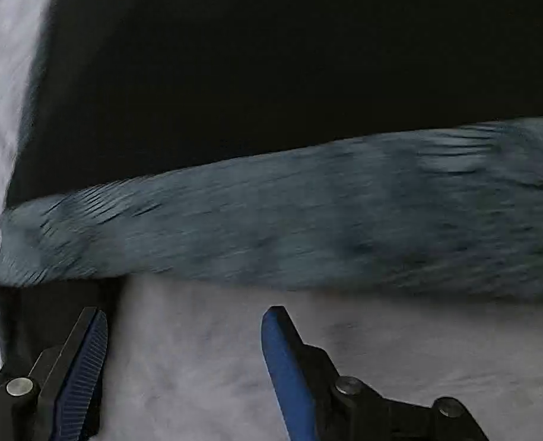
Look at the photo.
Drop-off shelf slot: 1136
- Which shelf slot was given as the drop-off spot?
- Slot 1136
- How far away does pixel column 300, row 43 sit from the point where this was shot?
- 5 inches
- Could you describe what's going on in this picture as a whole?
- A two-fingered gripper with blue pads reaches in from the bottom of the view. Beyond it is a very dark area bordered by a wide, wrinkled blue-grey band that looks like cloth. Beneath the band is a pale grey, slightly mottled surface.
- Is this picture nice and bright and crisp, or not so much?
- Not so much, as it is dim and rather blurry.
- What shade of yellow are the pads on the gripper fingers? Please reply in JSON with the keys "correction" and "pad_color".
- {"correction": "The pads on the gripper fingers are not yellow.", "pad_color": "blue"}
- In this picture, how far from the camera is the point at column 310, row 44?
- 5 inches
